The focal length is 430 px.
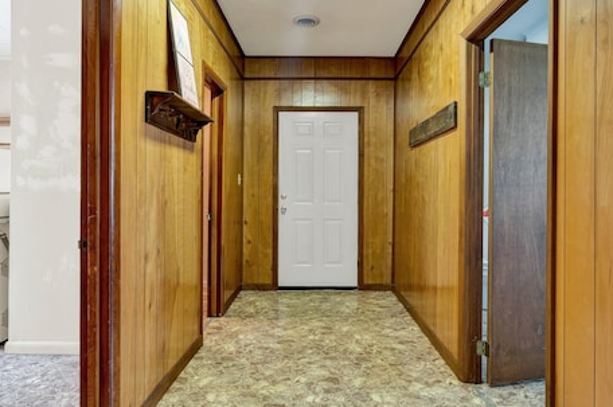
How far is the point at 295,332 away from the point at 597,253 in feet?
7.92

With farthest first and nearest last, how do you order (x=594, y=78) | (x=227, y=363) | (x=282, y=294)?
(x=282, y=294)
(x=227, y=363)
(x=594, y=78)

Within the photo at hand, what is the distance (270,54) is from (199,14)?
5.62 feet

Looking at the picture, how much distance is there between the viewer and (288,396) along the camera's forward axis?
7.58ft

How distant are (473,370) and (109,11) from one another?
2539 mm

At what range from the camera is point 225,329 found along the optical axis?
11.2 ft

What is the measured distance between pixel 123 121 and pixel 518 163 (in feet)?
6.53

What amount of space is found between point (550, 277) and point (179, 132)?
6.41 feet

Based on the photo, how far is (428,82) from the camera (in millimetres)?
3237

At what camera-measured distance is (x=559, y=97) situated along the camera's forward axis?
147cm

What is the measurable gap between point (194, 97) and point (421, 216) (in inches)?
77.4

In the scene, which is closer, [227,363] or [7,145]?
[227,363]

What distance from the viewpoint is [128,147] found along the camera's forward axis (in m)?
1.81

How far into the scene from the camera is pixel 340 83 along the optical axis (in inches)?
183

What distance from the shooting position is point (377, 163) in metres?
4.70

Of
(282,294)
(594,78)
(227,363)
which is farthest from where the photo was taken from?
(282,294)

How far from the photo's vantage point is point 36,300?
2888 millimetres

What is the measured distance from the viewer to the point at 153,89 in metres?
2.10

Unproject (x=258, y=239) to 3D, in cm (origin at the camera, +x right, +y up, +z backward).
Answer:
(-52, -39, -474)

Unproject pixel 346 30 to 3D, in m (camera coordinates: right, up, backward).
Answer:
(0.35, 1.54, -3.77)

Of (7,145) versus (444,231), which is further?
(7,145)

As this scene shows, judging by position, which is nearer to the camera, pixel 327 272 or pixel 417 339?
pixel 417 339

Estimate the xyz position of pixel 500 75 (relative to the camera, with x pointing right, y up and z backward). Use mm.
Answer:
(1053, 694, -2298)
